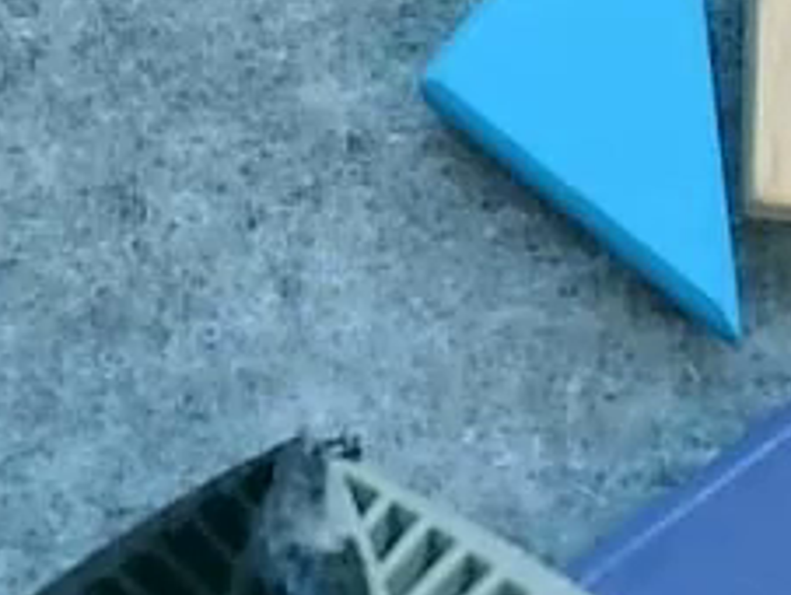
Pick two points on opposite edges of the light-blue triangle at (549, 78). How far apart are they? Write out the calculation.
Real size ~ 2.3 cm
Edge pixels: (425, 92), (707, 62)
Apparent size = sqrt((707 - 425)**2 + (92 - 62)**2) = 284 px
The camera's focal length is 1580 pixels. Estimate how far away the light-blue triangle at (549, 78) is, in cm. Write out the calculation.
Distance = focal length * real size / apparent size = 1580 * 2.3 / 284 = 12.8 cm
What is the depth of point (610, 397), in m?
0.133
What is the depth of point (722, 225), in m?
0.125
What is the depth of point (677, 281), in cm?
12.5
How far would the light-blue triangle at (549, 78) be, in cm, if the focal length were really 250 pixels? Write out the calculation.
Distance = focal length * real size / apparent size = 250 * 2.3 / 284 = 2.0 cm
